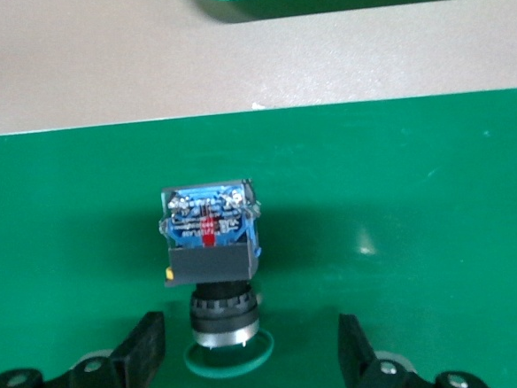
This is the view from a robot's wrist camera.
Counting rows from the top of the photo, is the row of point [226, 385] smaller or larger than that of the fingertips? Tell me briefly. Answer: The row number is larger for point [226, 385].
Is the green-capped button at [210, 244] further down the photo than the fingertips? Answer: No.
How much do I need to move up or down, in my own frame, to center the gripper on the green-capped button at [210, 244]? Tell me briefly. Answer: 0.047 m up in the tool frame.
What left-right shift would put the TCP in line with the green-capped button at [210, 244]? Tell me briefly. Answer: Looks like 0.014 m to the left.
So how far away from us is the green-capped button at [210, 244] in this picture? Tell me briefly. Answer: Close to 0.129 m.
